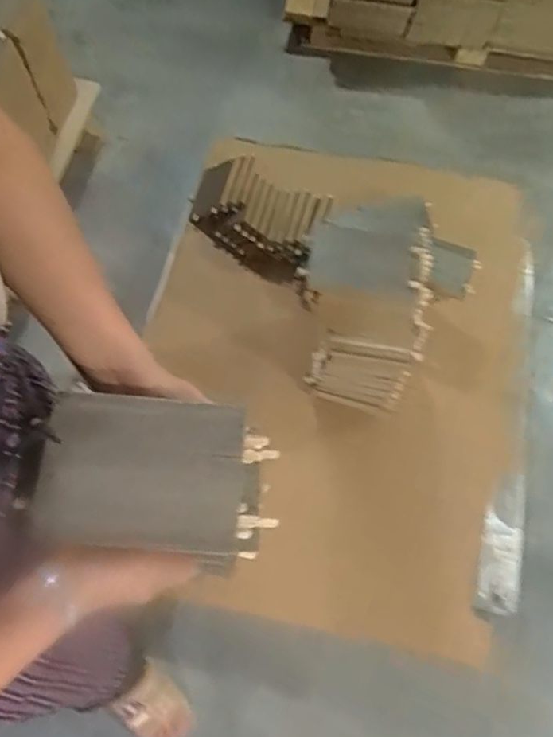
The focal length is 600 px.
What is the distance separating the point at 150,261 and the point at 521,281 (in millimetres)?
1063

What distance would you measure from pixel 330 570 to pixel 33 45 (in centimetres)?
133.8

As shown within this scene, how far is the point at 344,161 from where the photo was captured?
5.176 ft

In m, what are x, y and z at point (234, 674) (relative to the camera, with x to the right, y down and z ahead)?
(-0.083, 0.598, 1.164)

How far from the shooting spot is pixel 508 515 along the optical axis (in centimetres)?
126.3

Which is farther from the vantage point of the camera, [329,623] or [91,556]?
[329,623]

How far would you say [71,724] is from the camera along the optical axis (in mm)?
1099

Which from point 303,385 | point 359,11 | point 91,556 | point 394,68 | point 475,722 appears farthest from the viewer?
point 394,68

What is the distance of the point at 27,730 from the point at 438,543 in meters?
0.849

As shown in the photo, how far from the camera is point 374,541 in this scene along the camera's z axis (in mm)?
1220

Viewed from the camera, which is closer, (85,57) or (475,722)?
(475,722)

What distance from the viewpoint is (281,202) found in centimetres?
148.8

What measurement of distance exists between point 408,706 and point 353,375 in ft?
2.099

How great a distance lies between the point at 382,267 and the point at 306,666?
2.554 feet

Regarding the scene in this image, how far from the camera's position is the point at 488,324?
1449mm

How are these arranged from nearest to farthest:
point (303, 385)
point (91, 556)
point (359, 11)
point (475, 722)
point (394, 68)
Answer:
point (91, 556)
point (475, 722)
point (303, 385)
point (359, 11)
point (394, 68)

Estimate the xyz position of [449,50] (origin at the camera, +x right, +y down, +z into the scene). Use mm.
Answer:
(538, -990, 1856)

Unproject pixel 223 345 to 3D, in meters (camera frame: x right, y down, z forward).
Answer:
(-0.127, -0.056, 1.413)

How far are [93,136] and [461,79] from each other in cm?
118.9

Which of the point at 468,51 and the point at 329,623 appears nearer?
the point at 329,623

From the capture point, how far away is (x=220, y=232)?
1479 mm

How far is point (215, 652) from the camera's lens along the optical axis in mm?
1174

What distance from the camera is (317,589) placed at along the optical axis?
1.194 meters
